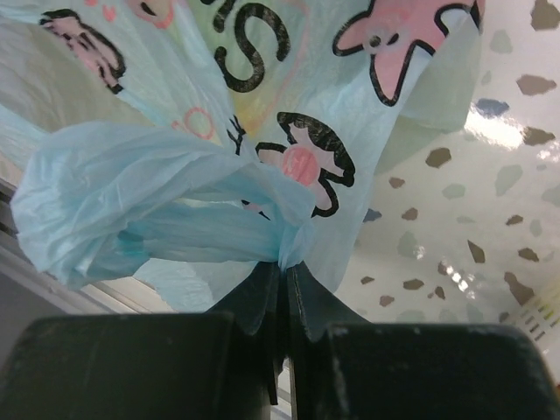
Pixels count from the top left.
Q: What's the depth to the point at (497, 159)?
A: Around 0.218m
Q: The point at (471, 148) and the point at (262, 302): distance?
A: Around 0.194m
Q: So is the point at (262, 302) further from the camera than 0.15m, would you say? Yes or no?
A: No
Q: Given the point at (289, 52) and the point at (160, 224), return the one farther from the camera.
A: The point at (289, 52)
Q: does the point at (471, 148) sit closer to the lens than the point at (134, 68) does
Yes or no?
A: No
Q: How far is the point at (171, 234) from me, looking through this camera?
A: Around 0.116m
Q: Say how far the point at (160, 224) is from the point at (171, 234).
A: Around 0.005m
